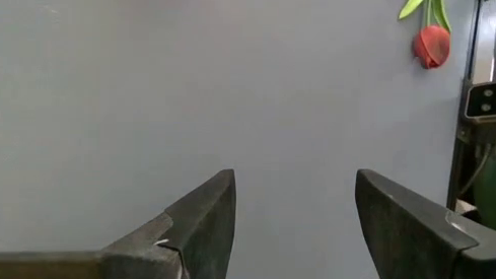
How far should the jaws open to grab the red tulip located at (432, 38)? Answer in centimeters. 3.4 cm
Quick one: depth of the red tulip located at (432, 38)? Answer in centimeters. 33.1 cm
